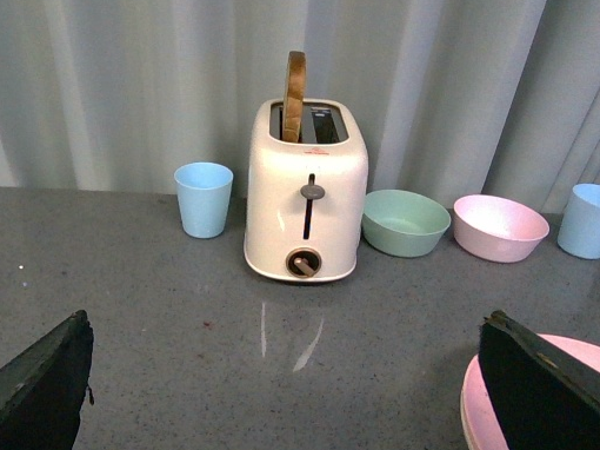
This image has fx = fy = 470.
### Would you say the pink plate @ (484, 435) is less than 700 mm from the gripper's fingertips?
Yes.

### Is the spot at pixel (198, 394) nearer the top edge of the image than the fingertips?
No.

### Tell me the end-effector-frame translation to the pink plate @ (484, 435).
189 mm right, then 266 mm down, then 167 mm forward.

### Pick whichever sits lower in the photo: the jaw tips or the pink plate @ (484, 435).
The pink plate @ (484, 435).

